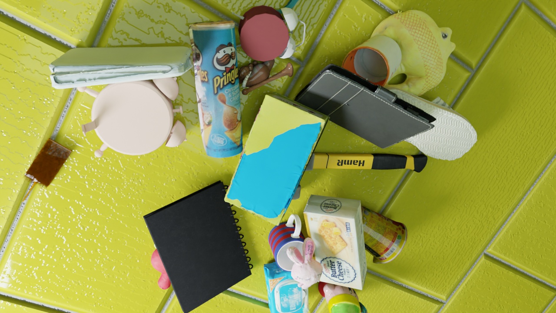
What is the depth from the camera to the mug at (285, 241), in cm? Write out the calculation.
Edges: (291, 214), (291, 270)
True span across the view ≈ 11.8 cm
Span in the image = 270 - 214 = 56 px
Focal length ≈ 400 px
Distance = focal length · true span / span in the image = 400 · 11.8 / 56 = 84.3 cm
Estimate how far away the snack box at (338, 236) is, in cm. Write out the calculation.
Edges: (331, 197), (339, 285)
True span across the view ≈ 18.3 cm
Span in the image = √((339 - 331)² + (285 - 197)²) = 88 px
Distance = focal length · true span / span in the image = 400 · 18.3 / 88 = 83.2 cm
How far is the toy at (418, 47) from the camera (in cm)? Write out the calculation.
Edges: (416, 9), (416, 95)
True span across the view ≈ 16.3 cm
Span in the image = 95 - 9 = 86 px
Distance = focal length · true span / span in the image = 400 · 16.3 / 86 = 75.8 cm
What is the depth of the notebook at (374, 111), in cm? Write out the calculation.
Edges: (312, 79), (417, 135)
True span across the view ≈ 21.1 cm
Span in the image = √((417 - 312)² + (135 - 79)²) = 119 px
Distance = focal length · true span / span in the image = 400 · 21.1 / 119 = 70.9 cm
